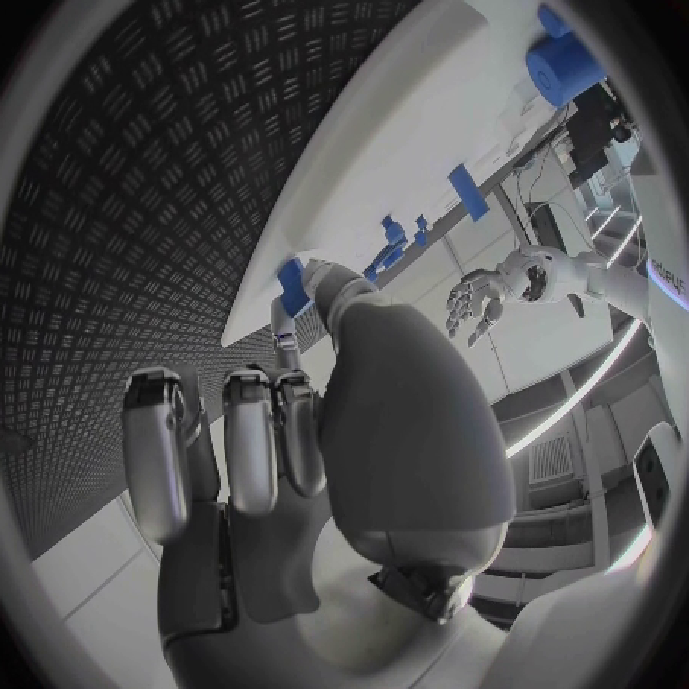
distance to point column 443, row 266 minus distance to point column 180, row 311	127.8 cm.
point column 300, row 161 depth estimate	6.7 cm.
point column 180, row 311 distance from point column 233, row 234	4.4 cm.
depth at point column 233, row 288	10.8 cm.
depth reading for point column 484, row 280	41.5 cm.
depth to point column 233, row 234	7.5 cm.
